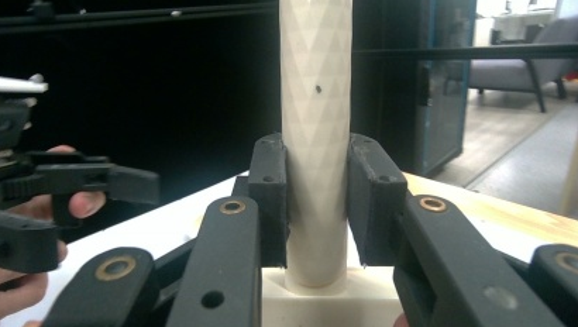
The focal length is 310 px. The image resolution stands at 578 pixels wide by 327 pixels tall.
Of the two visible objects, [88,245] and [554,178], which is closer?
[88,245]

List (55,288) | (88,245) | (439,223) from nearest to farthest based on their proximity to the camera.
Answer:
(439,223) → (55,288) → (88,245)

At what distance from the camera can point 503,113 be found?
9.363ft

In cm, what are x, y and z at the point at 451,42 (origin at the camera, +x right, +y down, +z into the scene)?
(82.5, -61.1, 153.5)

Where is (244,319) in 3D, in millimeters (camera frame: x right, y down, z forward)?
(-6, 23, 44)

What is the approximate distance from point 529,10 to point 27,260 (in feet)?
16.447

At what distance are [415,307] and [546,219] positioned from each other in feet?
1.535

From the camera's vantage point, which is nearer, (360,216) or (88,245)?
(360,216)

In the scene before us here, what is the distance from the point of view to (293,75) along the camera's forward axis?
3.31 inches

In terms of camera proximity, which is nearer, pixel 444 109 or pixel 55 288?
pixel 55 288

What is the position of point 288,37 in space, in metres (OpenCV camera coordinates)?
(0.000, -0.035, 0.084)

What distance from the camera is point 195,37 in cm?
89.5

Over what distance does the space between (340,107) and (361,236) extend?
3.6 centimetres

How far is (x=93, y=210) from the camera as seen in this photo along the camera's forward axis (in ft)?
0.727

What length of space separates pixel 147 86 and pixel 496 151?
88.81 inches

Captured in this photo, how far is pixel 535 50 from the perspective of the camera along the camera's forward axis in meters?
0.876

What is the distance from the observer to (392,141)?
1535 mm

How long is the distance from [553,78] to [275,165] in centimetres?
370.3

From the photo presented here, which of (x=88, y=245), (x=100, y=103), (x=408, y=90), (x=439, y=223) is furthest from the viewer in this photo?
(x=408, y=90)

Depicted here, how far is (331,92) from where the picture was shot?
83 mm

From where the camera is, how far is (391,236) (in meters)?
0.080

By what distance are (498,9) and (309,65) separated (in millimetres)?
4984

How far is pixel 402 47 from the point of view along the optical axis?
4.343 feet
